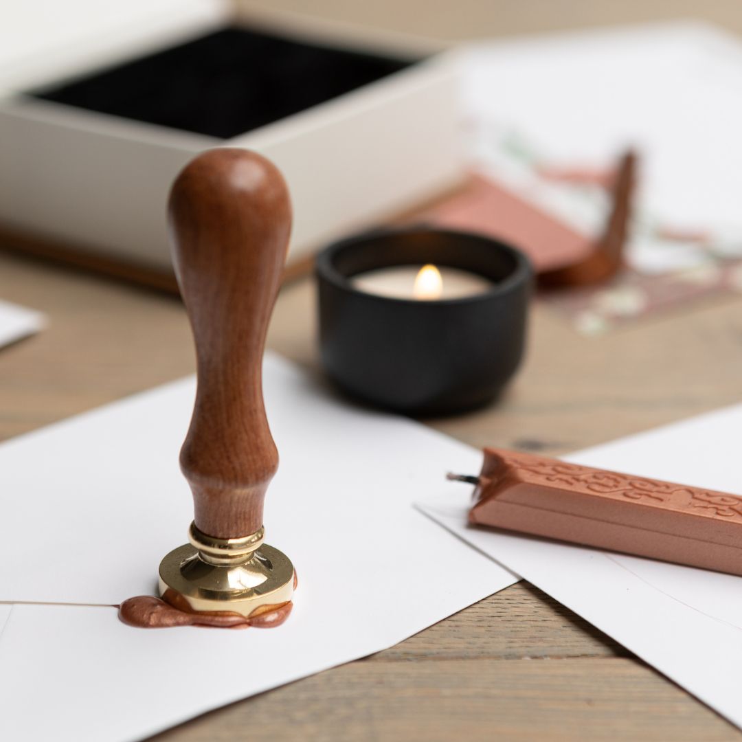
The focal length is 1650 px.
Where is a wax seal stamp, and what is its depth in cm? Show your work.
Position in the image: (227, 393)
Opposite edges: (220, 623), (231, 148)
Size in the image = √((231 - 220)² + (623 - 148)²) = 475 px
Actual size ≈ 8.9 cm
Distance = focal length · actual size / size in the image = 1650 · 8.9 / 475 = 30.9 cm
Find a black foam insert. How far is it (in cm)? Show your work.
Position in the image: (224, 81)
Opposite edges: (34, 95), (411, 63)
Size in the image = √((411 - 34)² + (95 - 63)²) = 378 px
Actual size ≈ 12.8 cm
Distance = focal length · actual size / size in the image = 1650 · 12.8 / 378 = 55.9 cm
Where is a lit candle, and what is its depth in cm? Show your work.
Position in the image: (421, 283)
Opposite edges: (352, 279), (491, 284)
Size in the image = √((491 - 352)² + (284 - 279)²) = 139 px
Actual size ≈ 3.6 cm
Distance = focal length · actual size / size in the image = 1650 · 3.6 / 139 = 42.7 cm
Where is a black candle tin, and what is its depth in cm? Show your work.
Position in the image: (422, 330)
Opposite edges: (320, 321), (525, 323)
Size in the image = √((525 - 320)² + (323 - 321)²) = 205 px
Actual size ≈ 5.0 cm
Distance = focal length · actual size / size in the image = 1650 · 5.0 / 205 = 40.2 cm
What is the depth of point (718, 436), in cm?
39.7
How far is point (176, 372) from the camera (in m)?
0.43
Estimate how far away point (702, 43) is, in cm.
74.3
